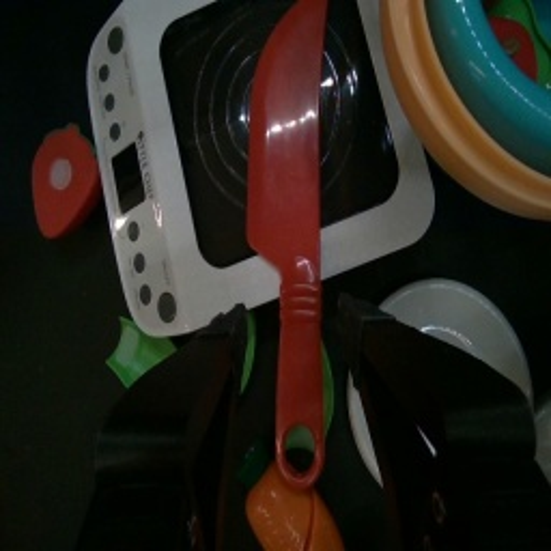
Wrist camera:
Input: What's the camera depth reading for the red toy knife @ 285,162?
Output: The red toy knife @ 285,162 sits about 18.2 cm away.
Input: Pixel 459,444 or pixel 334,184, farther from camera?
Output: Pixel 334,184 is the more distant one.
Input: Pixel 69,289 vs pixel 285,102, which is nearer the lens?
Output: Pixel 285,102 is in front.
Input: Between pixel 69,289 and the red toy knife @ 285,162, what's the distance?
Output: Looks like 15.8 cm.
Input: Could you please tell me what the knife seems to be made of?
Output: The knife seems to be made of shiny plastic.
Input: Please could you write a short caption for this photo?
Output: Robot gripper above a toy kitchen set
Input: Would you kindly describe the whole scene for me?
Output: A dark gripper reaches in over a black surface scattered with toy kitchen items. A red knife lies between its jaws and across a white-framed toy stove, with pieces of pretend food nearby. Rounded orange and teal items are at the upper right, and a pale round dish is at the lower right.
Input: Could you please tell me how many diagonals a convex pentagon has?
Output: A convex pentagon has five diagonals.
